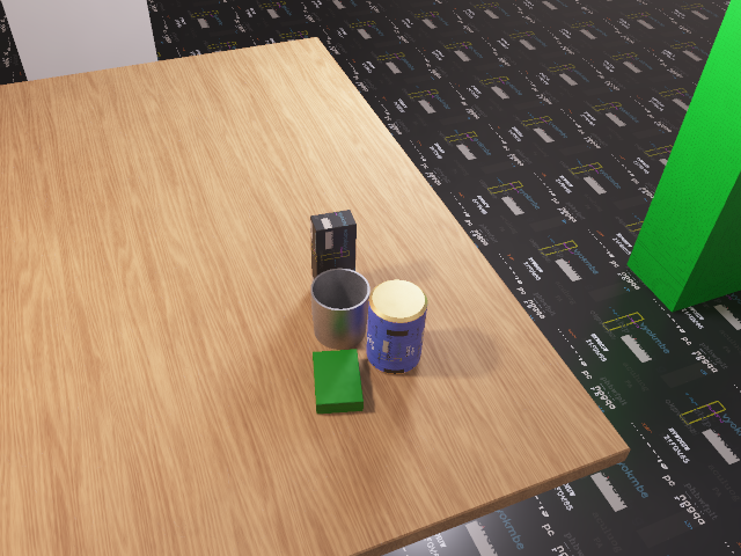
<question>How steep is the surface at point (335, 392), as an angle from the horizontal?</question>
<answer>0 deg.</answer>
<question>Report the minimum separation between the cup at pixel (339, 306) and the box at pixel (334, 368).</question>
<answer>17 mm.</answer>
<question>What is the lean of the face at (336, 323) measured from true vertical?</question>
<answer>2 deg.</answer>
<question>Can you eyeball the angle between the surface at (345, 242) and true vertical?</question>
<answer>0 deg.</answer>
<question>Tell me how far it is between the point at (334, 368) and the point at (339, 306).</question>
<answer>121 mm.</answer>
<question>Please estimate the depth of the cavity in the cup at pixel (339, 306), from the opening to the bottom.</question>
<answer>74 mm.</answer>
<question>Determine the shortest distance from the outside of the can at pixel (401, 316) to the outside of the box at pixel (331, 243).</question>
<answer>88 mm.</answer>
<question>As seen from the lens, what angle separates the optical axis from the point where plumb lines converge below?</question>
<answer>46 deg.</answer>
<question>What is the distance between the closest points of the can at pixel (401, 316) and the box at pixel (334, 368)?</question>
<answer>14 mm.</answer>
